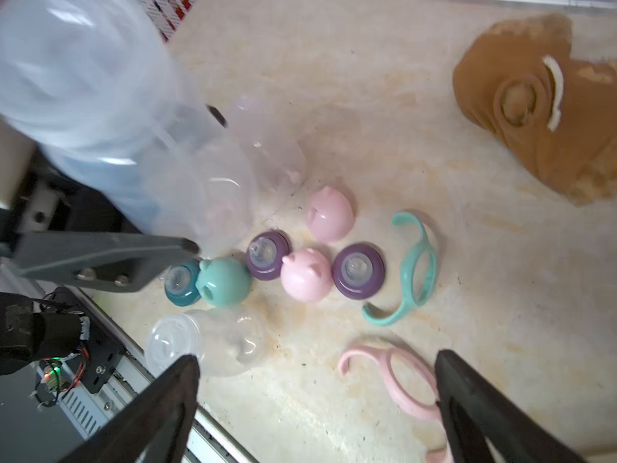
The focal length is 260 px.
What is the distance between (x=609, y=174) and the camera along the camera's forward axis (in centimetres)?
23.6

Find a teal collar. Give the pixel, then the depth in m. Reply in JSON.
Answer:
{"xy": [179, 282], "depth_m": 0.391}

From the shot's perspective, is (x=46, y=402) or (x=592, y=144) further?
(x=46, y=402)

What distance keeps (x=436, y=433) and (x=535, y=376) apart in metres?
0.117

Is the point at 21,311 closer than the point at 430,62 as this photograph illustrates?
Yes

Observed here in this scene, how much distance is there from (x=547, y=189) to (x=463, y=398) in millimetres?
354

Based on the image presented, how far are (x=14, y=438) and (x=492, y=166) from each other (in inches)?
31.74

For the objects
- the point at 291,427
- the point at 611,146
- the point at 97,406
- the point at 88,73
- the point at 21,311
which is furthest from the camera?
the point at 97,406

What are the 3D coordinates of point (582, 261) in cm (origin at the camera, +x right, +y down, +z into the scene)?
(30.6, 3.1, 28.2)

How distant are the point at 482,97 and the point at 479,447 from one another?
0.349 m

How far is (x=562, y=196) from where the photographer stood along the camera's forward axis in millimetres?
305

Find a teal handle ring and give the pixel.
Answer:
(417, 264)

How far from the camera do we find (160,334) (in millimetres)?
242

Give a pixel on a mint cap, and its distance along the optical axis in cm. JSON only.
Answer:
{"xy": [223, 282], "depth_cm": 35.1}

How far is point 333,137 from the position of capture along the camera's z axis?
0.420 meters

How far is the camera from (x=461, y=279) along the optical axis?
312 mm

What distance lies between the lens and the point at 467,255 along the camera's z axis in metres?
0.317

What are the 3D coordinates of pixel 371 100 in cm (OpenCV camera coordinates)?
(10.4, -20.1, 42.0)

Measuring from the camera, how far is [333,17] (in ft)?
1.627

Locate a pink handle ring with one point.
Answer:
(394, 381)

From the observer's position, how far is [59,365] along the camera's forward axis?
1.414 ft
